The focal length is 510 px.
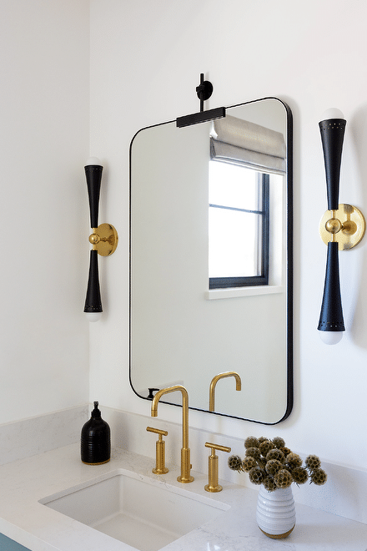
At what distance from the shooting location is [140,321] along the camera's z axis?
1.68 meters

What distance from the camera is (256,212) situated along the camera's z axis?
1385mm

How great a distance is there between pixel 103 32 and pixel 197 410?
4.34 feet

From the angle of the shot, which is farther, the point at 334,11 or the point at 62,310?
the point at 62,310

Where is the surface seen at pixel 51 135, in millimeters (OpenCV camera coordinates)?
(-444, -469, 1714)

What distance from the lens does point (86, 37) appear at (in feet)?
6.02

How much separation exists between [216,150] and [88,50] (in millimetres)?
725

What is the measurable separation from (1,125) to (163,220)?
1.89 ft

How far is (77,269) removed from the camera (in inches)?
70.9

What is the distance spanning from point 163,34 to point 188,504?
4.58 ft

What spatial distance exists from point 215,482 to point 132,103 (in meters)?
1.21

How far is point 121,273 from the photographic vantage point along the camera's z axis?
1.75 meters

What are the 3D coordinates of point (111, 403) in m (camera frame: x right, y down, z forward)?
(-0.25, 0.45, 1.78)

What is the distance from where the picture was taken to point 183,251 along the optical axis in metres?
1.56

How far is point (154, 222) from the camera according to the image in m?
1.63

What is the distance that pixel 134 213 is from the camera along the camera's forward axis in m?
1.69

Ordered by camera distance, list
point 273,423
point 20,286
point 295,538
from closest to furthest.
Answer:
point 295,538
point 273,423
point 20,286

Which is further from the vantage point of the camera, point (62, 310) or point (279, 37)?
point (62, 310)

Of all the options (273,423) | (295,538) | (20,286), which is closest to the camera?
(295,538)

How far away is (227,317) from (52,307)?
2.07ft

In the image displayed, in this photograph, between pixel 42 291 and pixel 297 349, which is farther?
pixel 42 291

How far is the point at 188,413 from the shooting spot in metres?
1.45

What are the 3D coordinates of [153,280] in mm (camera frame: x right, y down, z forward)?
(-95, 17, 1637)
